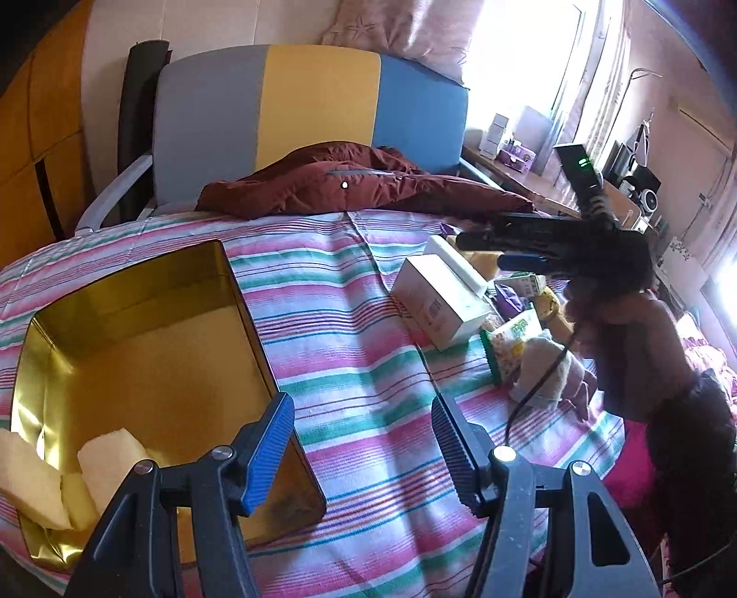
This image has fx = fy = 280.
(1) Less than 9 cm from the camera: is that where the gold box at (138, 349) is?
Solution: No
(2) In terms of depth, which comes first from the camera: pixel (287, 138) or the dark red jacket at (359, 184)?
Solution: The dark red jacket at (359, 184)
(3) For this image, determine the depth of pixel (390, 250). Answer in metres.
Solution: 0.384 m
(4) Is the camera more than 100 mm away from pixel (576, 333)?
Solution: Yes
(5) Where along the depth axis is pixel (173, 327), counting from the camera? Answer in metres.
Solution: 0.240 m
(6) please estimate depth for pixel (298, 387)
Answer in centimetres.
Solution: 22.8 cm
